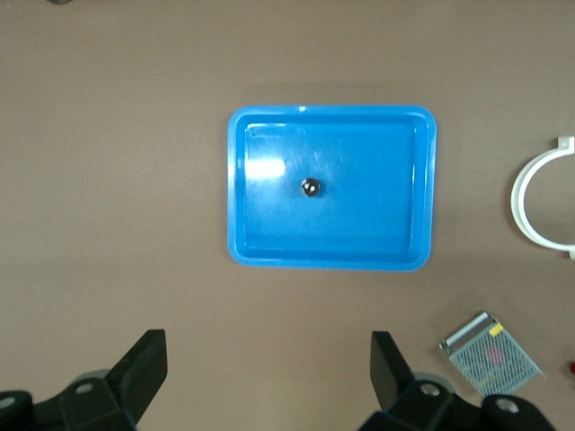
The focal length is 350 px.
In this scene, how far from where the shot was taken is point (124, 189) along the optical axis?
24.50 inches

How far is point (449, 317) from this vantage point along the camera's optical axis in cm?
59.9

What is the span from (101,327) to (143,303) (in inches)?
3.82

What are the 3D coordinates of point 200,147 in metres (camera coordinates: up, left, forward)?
(0.125, 0.156, 0.605)

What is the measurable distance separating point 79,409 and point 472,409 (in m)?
0.112

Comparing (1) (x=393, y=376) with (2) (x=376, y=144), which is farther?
(2) (x=376, y=144)

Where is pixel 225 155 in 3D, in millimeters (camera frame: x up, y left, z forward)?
(110, 111, 603)

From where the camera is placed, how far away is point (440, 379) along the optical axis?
1.997 ft

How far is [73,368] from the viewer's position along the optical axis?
662 millimetres

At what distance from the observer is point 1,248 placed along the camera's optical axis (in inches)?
25.63

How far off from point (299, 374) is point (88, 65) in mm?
666

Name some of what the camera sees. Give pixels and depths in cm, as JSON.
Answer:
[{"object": "blue tray", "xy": [330, 224], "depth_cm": 59.9}]

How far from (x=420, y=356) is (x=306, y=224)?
305 millimetres

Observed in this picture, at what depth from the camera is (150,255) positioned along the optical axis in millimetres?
630

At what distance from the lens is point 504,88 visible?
0.559 metres

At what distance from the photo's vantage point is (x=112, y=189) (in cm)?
62.4

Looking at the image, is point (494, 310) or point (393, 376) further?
point (494, 310)

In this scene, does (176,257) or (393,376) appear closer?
(393,376)
